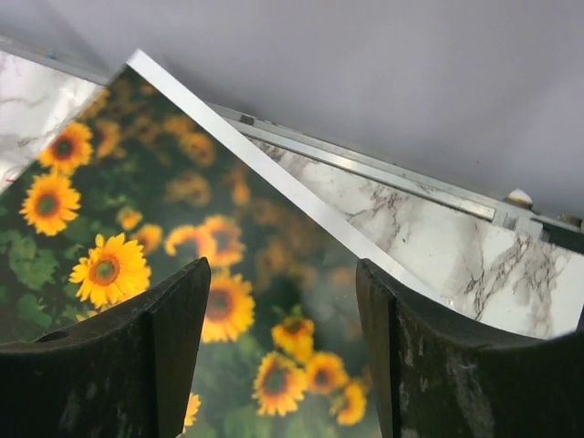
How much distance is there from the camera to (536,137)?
23.0cm

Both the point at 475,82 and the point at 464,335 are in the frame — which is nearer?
the point at 464,335

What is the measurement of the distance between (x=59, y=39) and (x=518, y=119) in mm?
446

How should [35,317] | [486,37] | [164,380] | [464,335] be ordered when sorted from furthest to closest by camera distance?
[35,317] > [486,37] > [164,380] > [464,335]

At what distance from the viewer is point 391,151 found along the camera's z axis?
32.1cm

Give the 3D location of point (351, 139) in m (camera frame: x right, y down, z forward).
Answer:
(0.052, -0.075, 0.325)

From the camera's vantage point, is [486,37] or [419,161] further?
[419,161]

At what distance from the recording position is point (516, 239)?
290mm

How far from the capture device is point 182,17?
255 mm

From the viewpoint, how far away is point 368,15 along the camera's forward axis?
7.51 inches

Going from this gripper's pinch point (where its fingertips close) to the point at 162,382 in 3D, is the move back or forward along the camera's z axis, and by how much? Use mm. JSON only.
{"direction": "back", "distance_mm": 51}

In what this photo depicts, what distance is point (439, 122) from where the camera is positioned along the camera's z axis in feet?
0.84

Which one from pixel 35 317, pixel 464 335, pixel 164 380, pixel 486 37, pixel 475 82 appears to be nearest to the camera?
pixel 464 335

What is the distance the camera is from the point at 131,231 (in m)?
0.29

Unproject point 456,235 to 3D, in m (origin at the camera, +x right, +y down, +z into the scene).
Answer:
(0.134, 0.012, 0.296)

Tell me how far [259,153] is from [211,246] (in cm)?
8.7

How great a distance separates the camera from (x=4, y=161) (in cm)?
33.1

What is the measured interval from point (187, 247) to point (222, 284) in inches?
1.61

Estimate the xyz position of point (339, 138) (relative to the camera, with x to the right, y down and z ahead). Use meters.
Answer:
(0.042, -0.077, 0.331)

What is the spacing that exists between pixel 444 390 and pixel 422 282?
0.790 feet

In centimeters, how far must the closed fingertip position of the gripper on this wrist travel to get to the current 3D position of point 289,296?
14.2

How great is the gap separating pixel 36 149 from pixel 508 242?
44.9 centimetres

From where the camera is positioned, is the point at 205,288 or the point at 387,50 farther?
the point at 387,50

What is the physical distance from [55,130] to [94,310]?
0.656ft

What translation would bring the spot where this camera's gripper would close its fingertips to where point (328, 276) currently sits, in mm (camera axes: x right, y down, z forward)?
(33, 24, 140)

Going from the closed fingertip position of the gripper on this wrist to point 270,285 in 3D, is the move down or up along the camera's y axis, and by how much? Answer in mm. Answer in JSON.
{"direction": "down", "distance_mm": 31}

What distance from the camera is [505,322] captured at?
27.7 centimetres
